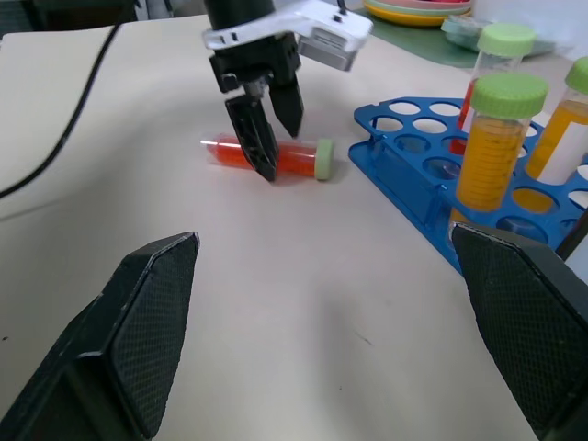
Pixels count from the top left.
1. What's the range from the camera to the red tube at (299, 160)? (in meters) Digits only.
0.301
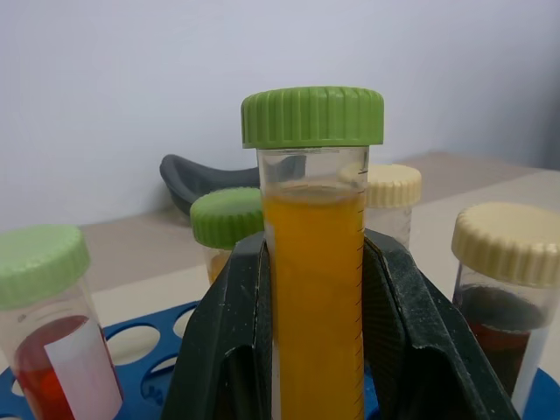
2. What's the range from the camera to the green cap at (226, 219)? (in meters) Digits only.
0.119
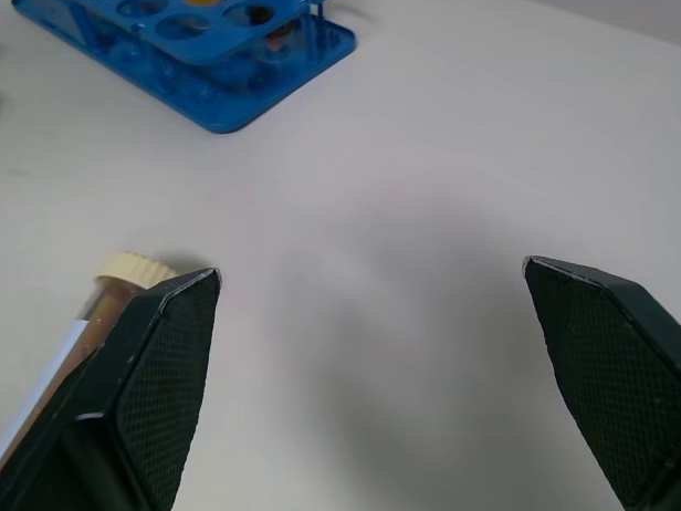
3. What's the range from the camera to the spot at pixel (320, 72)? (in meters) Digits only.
0.277
